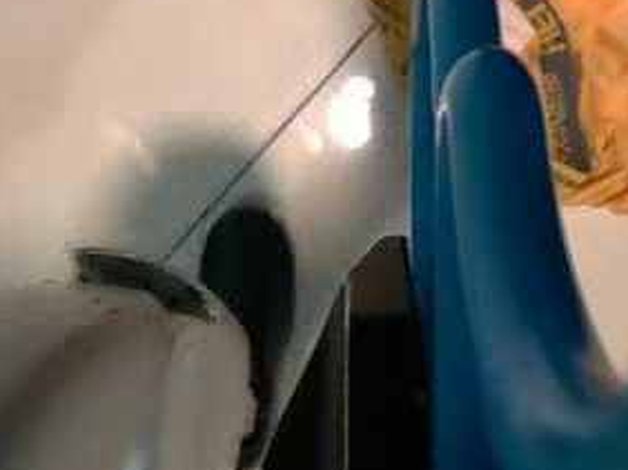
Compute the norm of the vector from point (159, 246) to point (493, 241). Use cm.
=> 60.4
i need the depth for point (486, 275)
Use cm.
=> 6.8
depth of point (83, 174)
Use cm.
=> 64.6
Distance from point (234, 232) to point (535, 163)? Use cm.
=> 57.0
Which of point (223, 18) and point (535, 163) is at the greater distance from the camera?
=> point (223, 18)
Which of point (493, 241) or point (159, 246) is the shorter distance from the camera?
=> point (493, 241)
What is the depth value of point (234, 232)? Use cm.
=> 63.7
